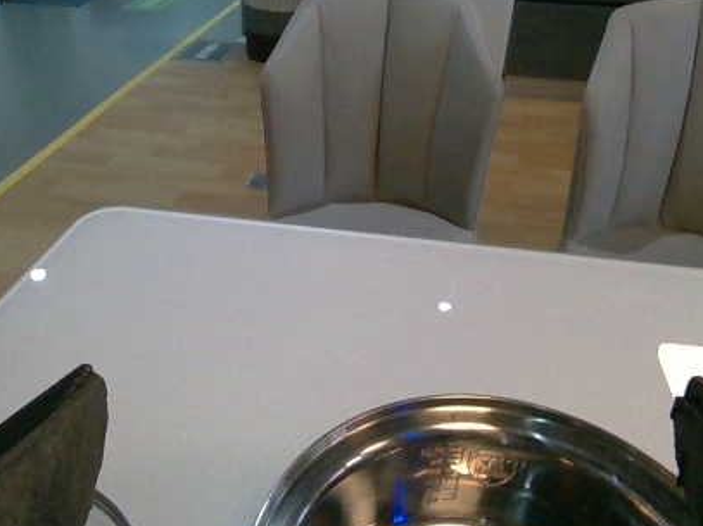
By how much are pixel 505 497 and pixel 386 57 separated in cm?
117.5

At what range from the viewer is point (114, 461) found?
1.749ft

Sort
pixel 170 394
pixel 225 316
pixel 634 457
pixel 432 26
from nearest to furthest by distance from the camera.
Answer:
1. pixel 634 457
2. pixel 170 394
3. pixel 225 316
4. pixel 432 26

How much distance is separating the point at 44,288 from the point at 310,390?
0.322m

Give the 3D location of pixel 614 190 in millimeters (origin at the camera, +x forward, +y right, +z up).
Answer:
(1398, 525, 146)

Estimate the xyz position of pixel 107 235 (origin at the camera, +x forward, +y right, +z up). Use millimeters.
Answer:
(816, -293, 33)

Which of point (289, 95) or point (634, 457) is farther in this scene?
point (289, 95)

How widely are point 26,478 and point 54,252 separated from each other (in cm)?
76.7

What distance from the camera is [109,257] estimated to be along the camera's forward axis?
2.550 ft

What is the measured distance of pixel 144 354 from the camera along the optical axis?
2.108 feet

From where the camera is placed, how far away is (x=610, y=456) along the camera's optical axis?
0.382 metres

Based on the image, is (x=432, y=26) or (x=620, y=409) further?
(x=432, y=26)

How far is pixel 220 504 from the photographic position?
503mm

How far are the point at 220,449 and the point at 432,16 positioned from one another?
1075 mm

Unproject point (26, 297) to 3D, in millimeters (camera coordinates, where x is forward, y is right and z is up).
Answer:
(708, -341, -36)

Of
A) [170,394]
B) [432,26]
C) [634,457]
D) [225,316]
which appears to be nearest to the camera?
[634,457]

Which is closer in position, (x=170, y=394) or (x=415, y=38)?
(x=170, y=394)

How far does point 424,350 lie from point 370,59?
91.0 centimetres

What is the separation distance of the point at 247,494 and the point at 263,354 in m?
0.162

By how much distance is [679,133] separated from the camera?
1.395m

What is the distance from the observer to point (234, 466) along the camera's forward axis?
53.6cm

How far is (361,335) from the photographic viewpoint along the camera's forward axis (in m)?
0.682

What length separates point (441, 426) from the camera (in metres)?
0.389
